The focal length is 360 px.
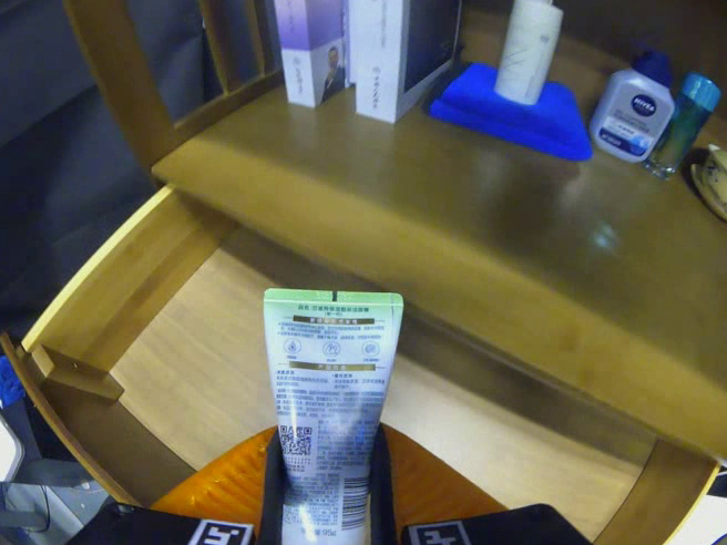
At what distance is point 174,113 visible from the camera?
2.089 ft

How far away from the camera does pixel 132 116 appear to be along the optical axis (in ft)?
0.642

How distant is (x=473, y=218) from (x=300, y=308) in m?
0.136

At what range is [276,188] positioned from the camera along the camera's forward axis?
0.210 m

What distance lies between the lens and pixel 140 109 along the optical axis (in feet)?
0.650

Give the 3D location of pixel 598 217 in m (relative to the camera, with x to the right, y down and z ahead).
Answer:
(0.159, -0.044, 0.205)

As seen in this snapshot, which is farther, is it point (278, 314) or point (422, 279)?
point (422, 279)

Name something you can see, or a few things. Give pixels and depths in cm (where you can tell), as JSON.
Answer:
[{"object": "folded blue cloth", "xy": [505, 113], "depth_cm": 24.4}, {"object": "countertop", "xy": [505, 240], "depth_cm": 19.1}, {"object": "white pump bottle", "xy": [531, 36]}, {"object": "drawer", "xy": [140, 263], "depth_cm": 23.6}, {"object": "slim teal bottle", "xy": [685, 121]}, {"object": "tube", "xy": [328, 418], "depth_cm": 10.8}]

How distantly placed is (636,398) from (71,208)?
0.952 meters

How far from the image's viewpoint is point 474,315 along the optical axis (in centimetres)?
16.6

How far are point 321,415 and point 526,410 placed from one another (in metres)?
0.202

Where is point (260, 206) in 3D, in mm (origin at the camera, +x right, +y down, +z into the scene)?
(-59, -45, 202)

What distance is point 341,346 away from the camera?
0.104 metres

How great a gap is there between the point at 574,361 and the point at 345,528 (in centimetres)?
13.6

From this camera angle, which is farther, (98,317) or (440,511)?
(98,317)

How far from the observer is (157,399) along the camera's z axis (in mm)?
235

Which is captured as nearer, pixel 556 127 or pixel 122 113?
pixel 122 113

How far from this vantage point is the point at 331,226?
19.4 centimetres
